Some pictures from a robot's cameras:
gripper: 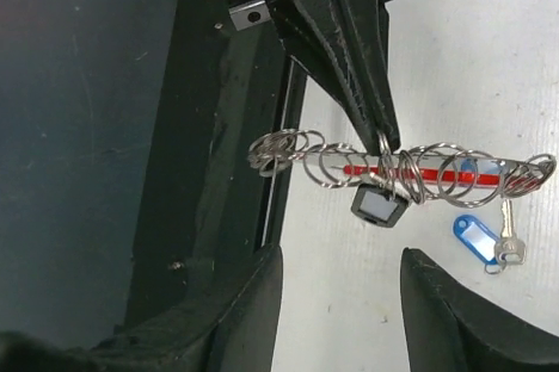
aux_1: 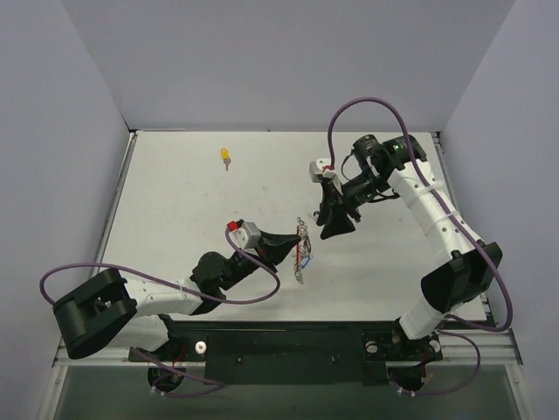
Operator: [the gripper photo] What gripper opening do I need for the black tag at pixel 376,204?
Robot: 0.020 m
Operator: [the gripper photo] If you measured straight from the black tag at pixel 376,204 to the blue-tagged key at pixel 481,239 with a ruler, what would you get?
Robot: 0.217 m
